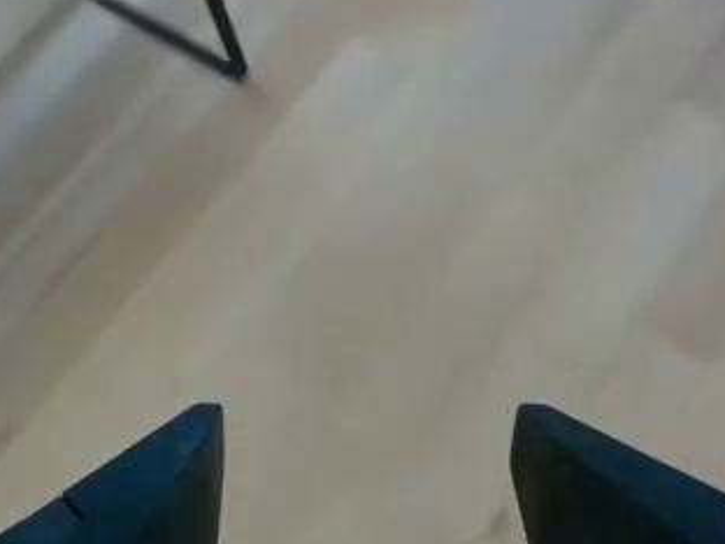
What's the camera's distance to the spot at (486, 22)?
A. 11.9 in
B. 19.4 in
B. 19.4 in
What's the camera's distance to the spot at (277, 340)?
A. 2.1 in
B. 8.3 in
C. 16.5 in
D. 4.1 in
C. 16.5 in
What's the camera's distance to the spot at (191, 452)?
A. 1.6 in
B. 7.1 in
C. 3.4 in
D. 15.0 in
C. 3.4 in
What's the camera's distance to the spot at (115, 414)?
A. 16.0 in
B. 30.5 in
A. 16.0 in
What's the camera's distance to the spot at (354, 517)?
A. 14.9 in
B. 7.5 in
A. 14.9 in
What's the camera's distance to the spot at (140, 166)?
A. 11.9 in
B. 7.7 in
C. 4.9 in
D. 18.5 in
D. 18.5 in
